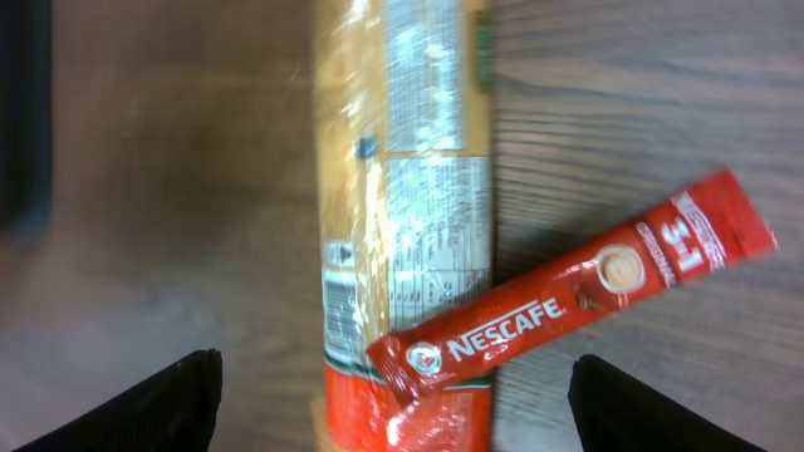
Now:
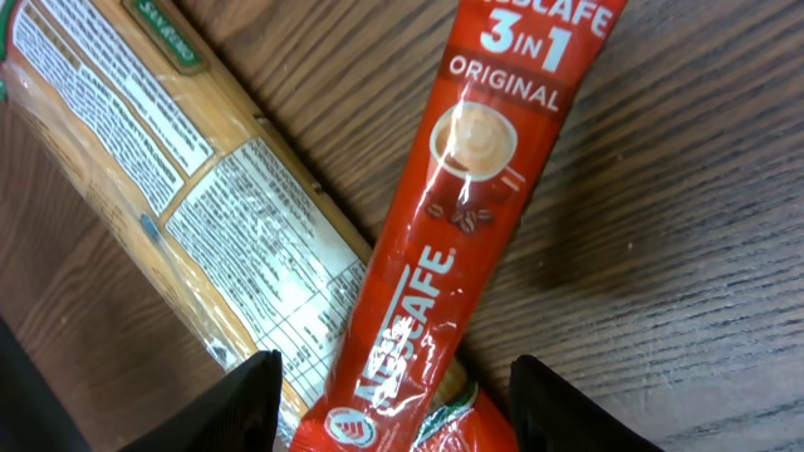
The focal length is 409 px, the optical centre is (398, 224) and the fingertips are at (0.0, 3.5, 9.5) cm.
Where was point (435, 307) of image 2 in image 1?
[531, 329]
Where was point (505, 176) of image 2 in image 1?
[621, 296]
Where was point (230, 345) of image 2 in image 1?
[363, 257]
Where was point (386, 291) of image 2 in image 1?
[513, 304]
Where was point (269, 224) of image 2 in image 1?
[460, 213]
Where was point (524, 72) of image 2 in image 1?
[670, 260]
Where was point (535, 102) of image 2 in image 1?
[663, 276]
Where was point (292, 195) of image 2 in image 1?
[482, 206]
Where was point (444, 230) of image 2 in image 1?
[569, 297]
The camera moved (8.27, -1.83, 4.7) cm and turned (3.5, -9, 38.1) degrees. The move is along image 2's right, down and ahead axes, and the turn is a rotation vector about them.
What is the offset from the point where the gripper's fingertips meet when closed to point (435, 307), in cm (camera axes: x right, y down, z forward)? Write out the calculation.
Match in image 1: (531, 329)
Lens distortion: small
Without the rotation = (531, 329) rotated by (-3.5, 9, -38.1) degrees = (653, 227)
Parallax in x = 653 - 435 = 218 px
Pixels from centre = 653 - 398 = 255 px
Depth = (focal length × move right - pixels from centre × move ahead) / parallax = (409 × 8.27 - 255 × 4.7) / 218 = (3382.43 - 1198.5) / 218 = 2183.93 / 218 = 10.0 cm
Right of the camera = (x - centre x) × depth / focal length = (435 - 398) × 10.0 / 409 = 0.9 cm
Down from the camera = (y - centre y) × depth / focal length = (307 - 224) × 10.0 / 409 = 2.0 cm
From the fingertips = (right, down, depth) - fingertips = (0.9, 2.0, 10.0) - (0.0, 3.5, 9.5) = (0.9, -1.5, 0.5) cm
If I closed now, would that point be between the fingertips? maybe
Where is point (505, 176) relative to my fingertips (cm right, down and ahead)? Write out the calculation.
Match in image 1: (621, 296)
Lens distortion: small
Without the rotation = (621, 296) rotated by (-3.5, 9, -38.1) degrees = (714, 136)
Parallax in x = 714 - 505 = 209 px
Pixels from centre = 714 - 398 = 316 px
Depth = (focal length × move right - pixels from centre × move ahead) / parallax = (409 × 8.27 - 316 × 4.7) / 209 = (3382.43 - 1485.2) / 209 = 1897.23 / 209 = 9.1 cm
Right of the camera = (x - centre x) × depth / focal length = (505 - 398) × 9.1 / 409 = 2.4 cm
Down from the camera = (y - centre y) × depth / focal length = (176 - 224) × 9.1 / 409 = -1.1 cm
From the fingertips = (right, down, depth) - fingertips = (2.4, -1.1, 9.1) - (0.0, 3.5, 9.5) = (2.4, -4.6, -0.4) cm
If I closed now, would that point be between the fingertips? no
